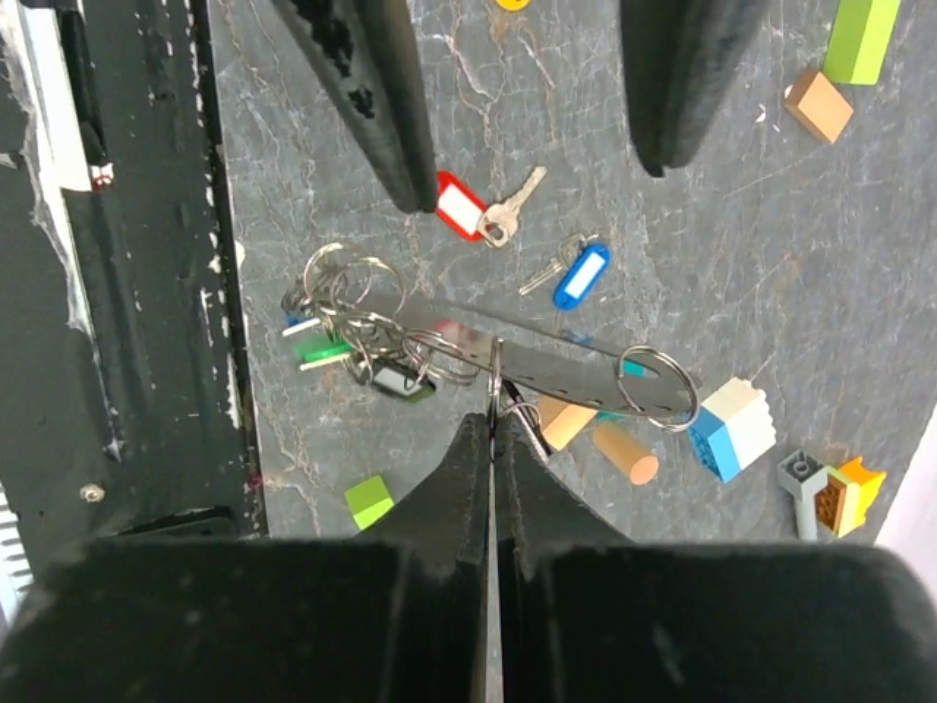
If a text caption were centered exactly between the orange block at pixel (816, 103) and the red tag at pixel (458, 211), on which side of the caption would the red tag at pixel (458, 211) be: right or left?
Left.
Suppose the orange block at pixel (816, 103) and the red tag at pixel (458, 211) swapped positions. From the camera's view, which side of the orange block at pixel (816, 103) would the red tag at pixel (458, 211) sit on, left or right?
Right.
